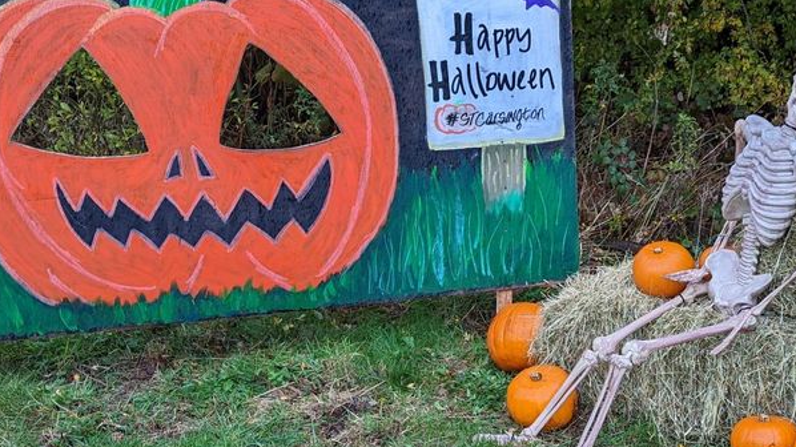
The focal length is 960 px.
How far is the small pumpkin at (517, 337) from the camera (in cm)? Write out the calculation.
Endpoints: (514, 302), (514, 372)
Real size ≈ 31.6 cm
Apparent size = 372 - 302 = 70 px
Depth = focal length · real size / apparent size = 960 · 31.6 / 70 = 433.4 cm
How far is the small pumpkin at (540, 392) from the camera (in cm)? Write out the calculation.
Endpoints: (505, 397), (578, 397)
Real size ≈ 28.7 cm
Apparent size = 578 - 505 = 73 px
Depth = focal length · real size / apparent size = 960 · 28.7 / 73 = 377.4 cm
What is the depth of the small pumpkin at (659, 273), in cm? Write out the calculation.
Endpoints: (631, 265), (695, 265)
Real size ≈ 25.7 cm
Apparent size = 695 - 631 = 64 px
Depth = focal length · real size / apparent size = 960 · 25.7 / 64 = 385.5 cm
